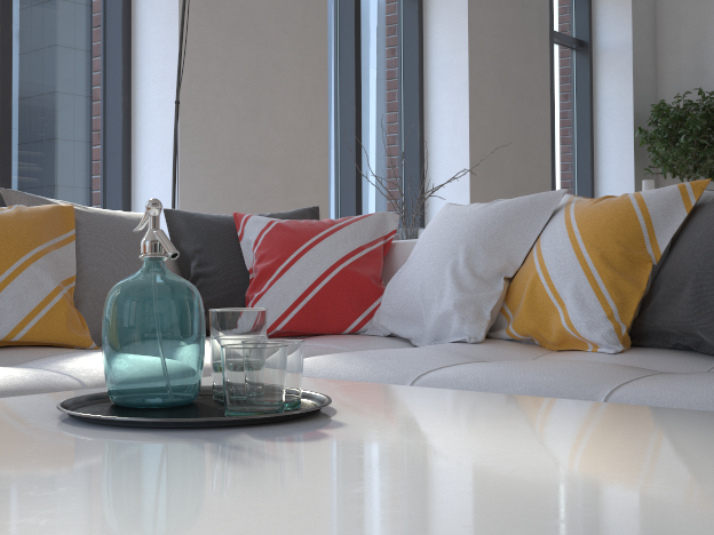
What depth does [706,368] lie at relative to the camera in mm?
2120

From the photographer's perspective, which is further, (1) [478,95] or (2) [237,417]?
(1) [478,95]

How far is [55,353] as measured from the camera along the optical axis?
235 centimetres

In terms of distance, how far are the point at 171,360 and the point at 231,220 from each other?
206 centimetres

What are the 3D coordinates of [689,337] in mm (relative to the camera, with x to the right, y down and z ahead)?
(734, 155, 2272)

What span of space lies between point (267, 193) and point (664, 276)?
2.79m

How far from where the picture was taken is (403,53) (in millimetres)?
6490

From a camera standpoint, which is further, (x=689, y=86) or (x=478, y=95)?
(x=689, y=86)

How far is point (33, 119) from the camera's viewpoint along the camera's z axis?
443 centimetres

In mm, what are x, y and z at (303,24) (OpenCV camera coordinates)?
(-269, -1229, 5097)

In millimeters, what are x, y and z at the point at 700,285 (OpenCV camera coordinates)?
(753, 38, 2250)

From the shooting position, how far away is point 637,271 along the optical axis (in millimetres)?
2389

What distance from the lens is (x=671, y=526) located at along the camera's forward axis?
26.2 inches

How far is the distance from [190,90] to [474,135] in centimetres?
229

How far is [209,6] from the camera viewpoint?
15.1 feet

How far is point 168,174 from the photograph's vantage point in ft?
14.8

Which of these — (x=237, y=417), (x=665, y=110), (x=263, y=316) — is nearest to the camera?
(x=237, y=417)

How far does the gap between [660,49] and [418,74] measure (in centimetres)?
288

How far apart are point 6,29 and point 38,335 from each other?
2220 mm

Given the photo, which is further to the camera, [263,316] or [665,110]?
[665,110]

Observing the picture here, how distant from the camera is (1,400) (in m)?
1.34

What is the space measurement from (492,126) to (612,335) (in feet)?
14.0

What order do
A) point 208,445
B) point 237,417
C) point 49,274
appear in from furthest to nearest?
point 49,274
point 237,417
point 208,445
